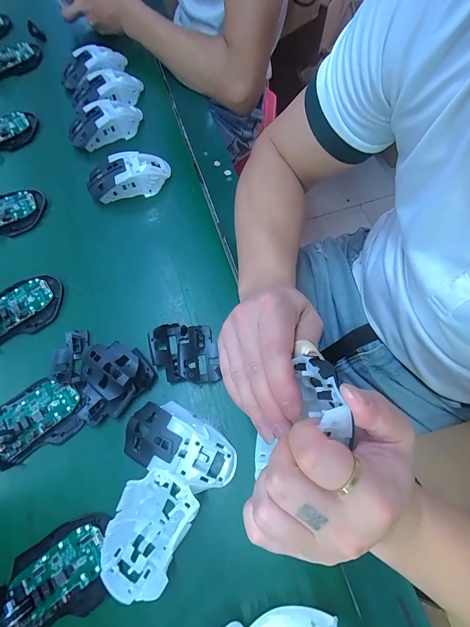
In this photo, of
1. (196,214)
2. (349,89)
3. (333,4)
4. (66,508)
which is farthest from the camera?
(333,4)

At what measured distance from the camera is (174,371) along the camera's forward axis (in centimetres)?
34.9

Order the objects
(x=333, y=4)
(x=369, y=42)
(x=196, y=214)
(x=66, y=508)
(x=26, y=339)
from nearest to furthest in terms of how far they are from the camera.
(x=369, y=42), (x=66, y=508), (x=26, y=339), (x=196, y=214), (x=333, y=4)

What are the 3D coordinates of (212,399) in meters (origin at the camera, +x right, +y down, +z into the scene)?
(-0.025, 0.097, 0.347)

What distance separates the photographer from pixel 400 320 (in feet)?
1.19

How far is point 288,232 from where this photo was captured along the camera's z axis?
0.33 metres

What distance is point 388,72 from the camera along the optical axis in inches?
9.24

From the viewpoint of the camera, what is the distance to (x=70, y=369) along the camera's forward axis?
0.35m

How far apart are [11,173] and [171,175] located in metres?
0.26

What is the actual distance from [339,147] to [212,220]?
7.33 inches

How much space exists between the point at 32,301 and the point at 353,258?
0.44 metres

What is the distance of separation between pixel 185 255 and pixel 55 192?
0.21 metres

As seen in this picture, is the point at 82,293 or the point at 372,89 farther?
the point at 82,293

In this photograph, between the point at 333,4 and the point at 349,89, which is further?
the point at 333,4

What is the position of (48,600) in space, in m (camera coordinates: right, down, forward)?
(-0.168, 0.258, 0.278)

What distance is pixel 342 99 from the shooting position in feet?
0.92

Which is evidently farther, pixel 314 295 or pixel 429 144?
pixel 314 295

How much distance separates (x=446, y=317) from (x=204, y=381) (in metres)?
0.26

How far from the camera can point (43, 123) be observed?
503 mm

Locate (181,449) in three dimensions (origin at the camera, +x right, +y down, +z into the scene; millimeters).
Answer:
(-52, 131, 299)

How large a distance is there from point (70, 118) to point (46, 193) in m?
0.12

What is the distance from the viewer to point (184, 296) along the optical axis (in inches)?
15.37

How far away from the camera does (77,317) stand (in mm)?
380
